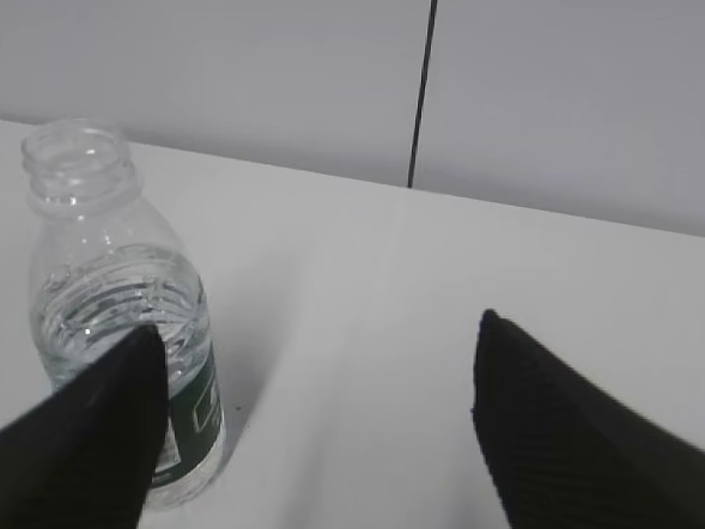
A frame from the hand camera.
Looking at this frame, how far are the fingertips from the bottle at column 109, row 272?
about 0.108 m

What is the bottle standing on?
The bottle is standing on a plain white surface.

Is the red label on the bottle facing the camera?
The label on the bottle is dark green, not red.

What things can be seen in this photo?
A clear bottle, a white surface, a grey panel and two black gripper fingers.

